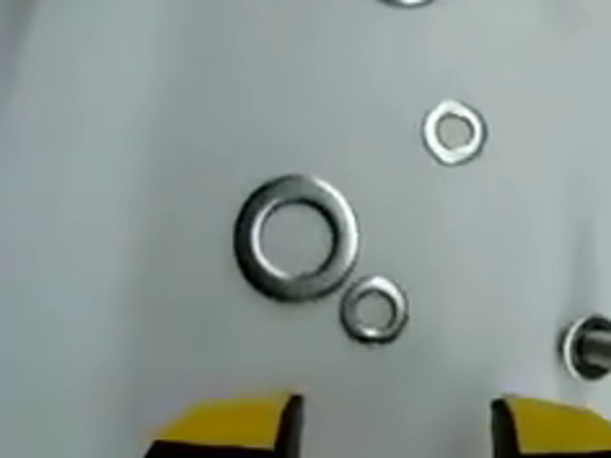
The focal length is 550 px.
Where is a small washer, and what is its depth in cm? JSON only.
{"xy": [374, 285], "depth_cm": 15.1}
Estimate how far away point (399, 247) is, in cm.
15.5
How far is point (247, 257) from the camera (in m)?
0.150
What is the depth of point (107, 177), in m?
0.156
